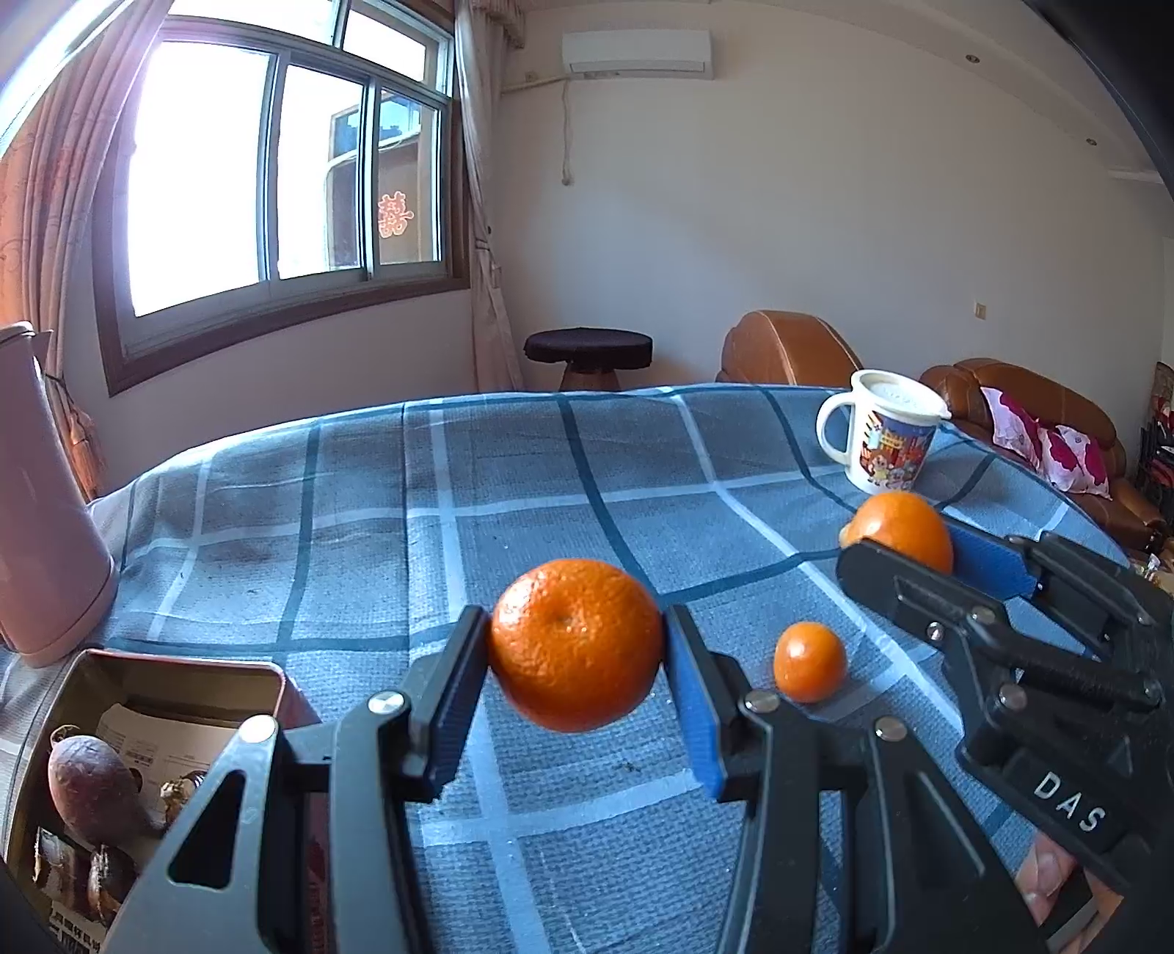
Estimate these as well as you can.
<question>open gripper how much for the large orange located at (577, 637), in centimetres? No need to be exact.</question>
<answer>4 centimetres</answer>
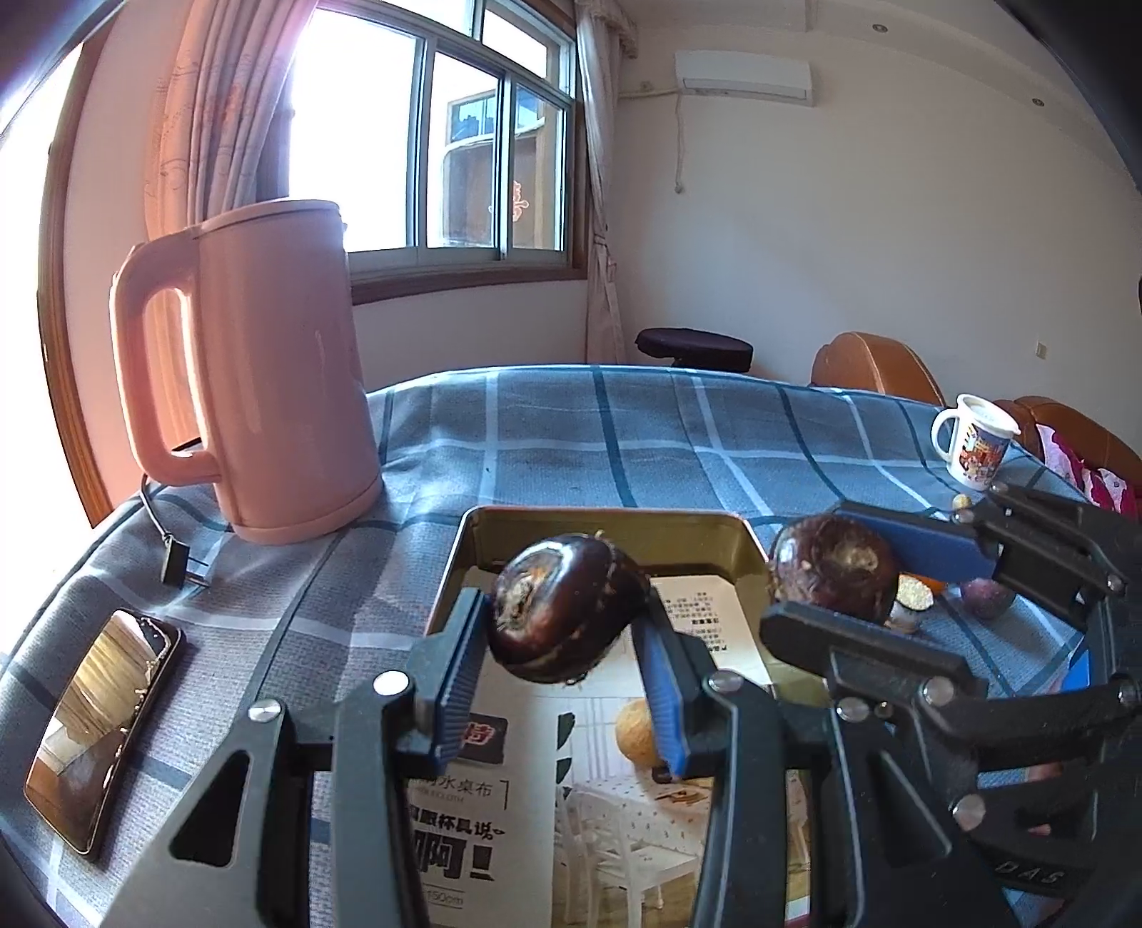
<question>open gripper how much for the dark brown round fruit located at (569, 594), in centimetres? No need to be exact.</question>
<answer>4 centimetres</answer>
